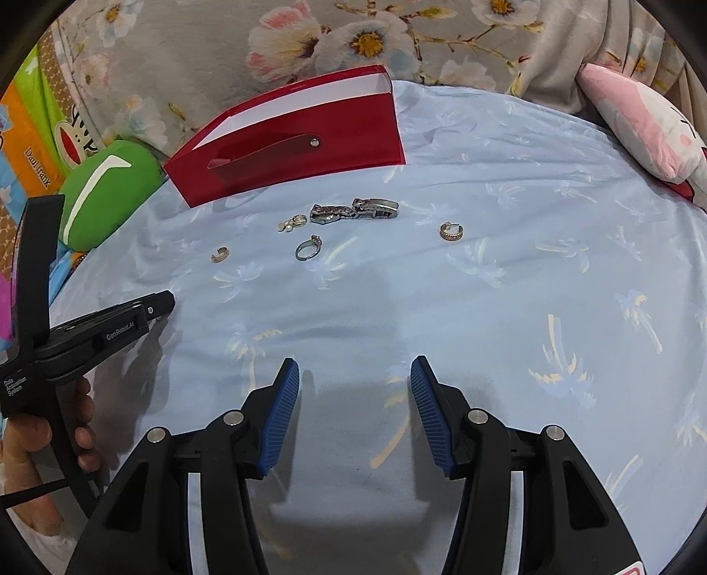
I'm wondering how far point (207, 253) is from point (311, 492). (in mm)
approx 242 millimeters
camera to point (207, 253) distance pls
(in mm)
252 millimeters or so.
Is point (383, 441) at less than 49 millimeters from the camera?
no
What's the range from the camera to point (305, 281)? (in mm)
Its depth is about 191 millimeters.
What's the range from the camera to point (443, 166)? (in mm)
It's roughly 270 millimeters from the lens.
How much farther into the scene does point (305, 134) lie than point (311, 492)? (in mm)
Estimated 167 millimeters.
Find the distance between point (541, 426) and the camera. (in mm)
95 millimeters.
Give an estimate of the distance between point (383, 441) and point (541, 426). (in mm)
Straight line: 76 millimeters.
